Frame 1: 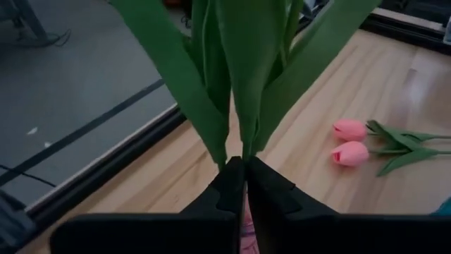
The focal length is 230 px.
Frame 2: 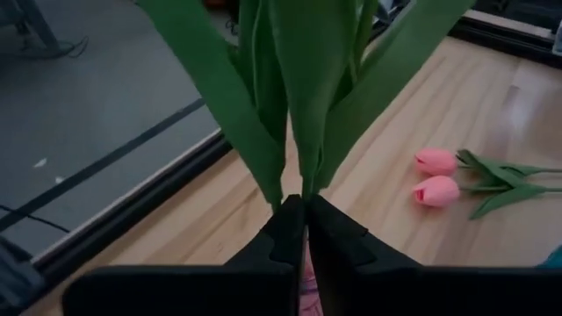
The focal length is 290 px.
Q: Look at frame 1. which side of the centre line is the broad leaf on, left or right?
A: right
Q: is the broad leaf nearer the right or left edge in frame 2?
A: right
